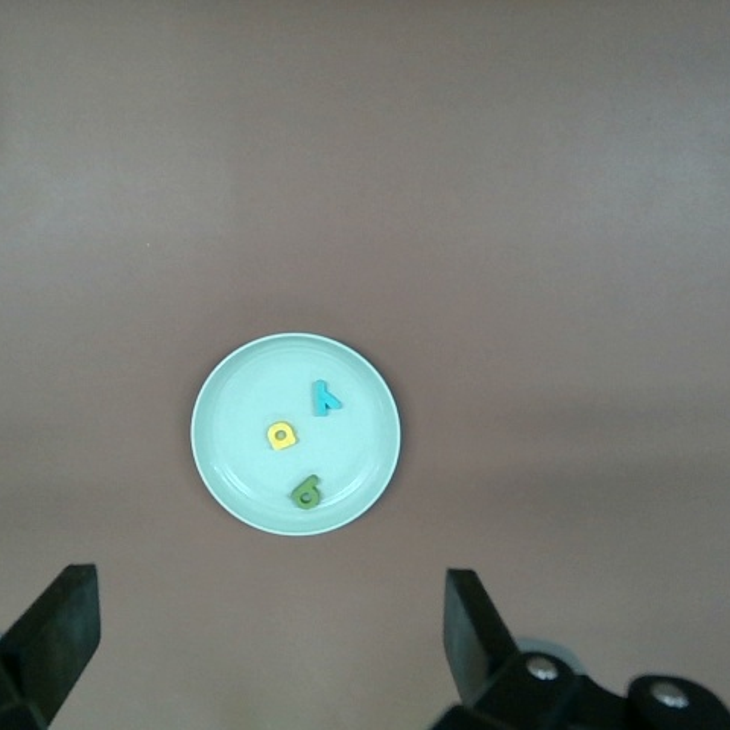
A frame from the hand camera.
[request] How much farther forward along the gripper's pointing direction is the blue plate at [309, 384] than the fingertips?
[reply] approximately 0.406 m
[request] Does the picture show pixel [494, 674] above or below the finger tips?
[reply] below
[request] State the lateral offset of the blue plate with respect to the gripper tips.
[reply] 0.009 m right
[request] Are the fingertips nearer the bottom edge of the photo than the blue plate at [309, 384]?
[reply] yes
